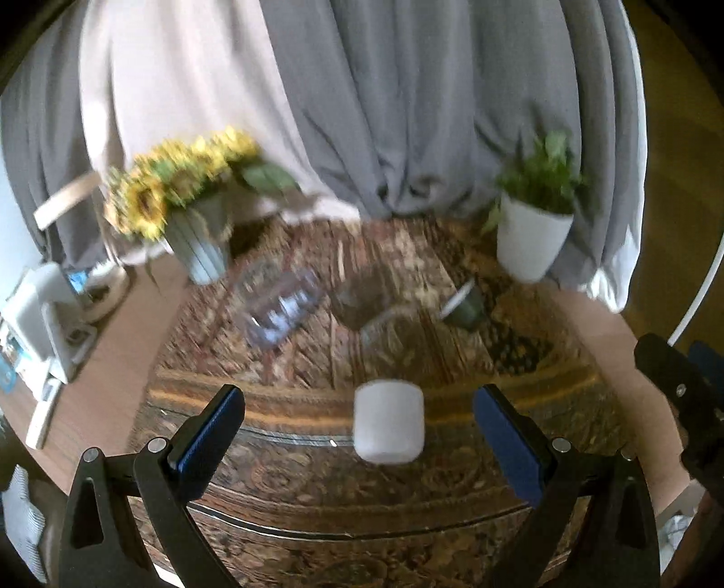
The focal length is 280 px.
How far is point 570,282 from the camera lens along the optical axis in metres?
0.422

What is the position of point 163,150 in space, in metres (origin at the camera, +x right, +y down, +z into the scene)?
(-0.319, -0.256, 0.317)

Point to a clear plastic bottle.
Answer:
[281,307]

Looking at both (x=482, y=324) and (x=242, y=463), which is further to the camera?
(x=482, y=324)

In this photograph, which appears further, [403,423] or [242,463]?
[242,463]

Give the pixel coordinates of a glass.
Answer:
(362, 298)

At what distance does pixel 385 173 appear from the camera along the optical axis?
1.587ft

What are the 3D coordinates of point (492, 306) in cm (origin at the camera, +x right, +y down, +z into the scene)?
(21.5, 0.0, 41.3)

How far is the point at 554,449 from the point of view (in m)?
0.059

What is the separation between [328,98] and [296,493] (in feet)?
1.793

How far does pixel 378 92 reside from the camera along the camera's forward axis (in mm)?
363

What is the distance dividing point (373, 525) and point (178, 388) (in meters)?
0.294

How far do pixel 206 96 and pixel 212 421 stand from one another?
569 mm

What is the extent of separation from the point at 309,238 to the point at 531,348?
0.475 meters

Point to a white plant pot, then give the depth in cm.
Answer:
[532, 239], 39.0 cm

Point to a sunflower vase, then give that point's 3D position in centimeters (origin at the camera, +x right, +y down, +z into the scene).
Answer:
(199, 244), at (-27.5, -10.8, 41.7)

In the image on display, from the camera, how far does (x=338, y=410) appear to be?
0.967 ft

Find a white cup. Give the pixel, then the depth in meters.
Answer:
[389, 422], 0.221 meters

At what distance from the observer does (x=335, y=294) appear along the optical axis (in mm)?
353

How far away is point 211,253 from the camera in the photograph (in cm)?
44.6

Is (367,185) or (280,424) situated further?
(367,185)

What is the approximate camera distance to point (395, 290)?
1.457 ft
